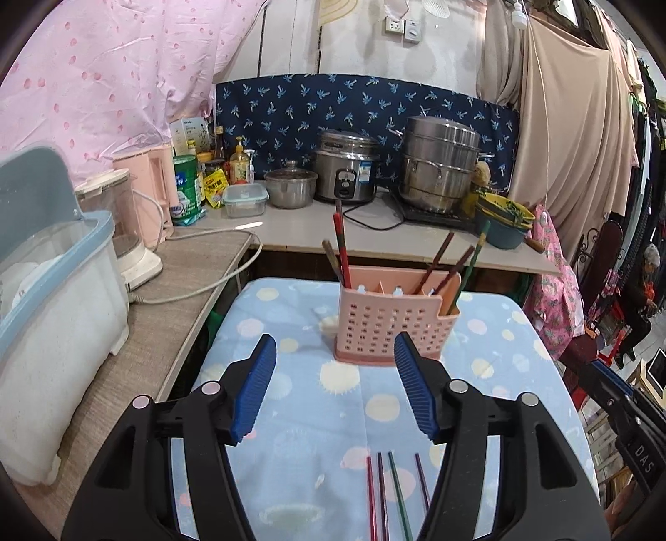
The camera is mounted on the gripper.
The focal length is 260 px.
From where the picture was taken, the spot at pixel x=162, y=82 is about 54.9 centimeters away.
Of the two, the spot at pixel x=489, y=278 and the spot at pixel x=436, y=151, the one nearest the camera is the spot at pixel x=436, y=151.
The spot at pixel x=386, y=202 sits 99.7 centimeters from the camera.
The spot at pixel x=242, y=221 lies at roughly 73.4 centimeters from the camera.
Between the spot at pixel x=166, y=160 and the spot at pixel x=201, y=166, the one that comes first in depth is the spot at pixel x=166, y=160.
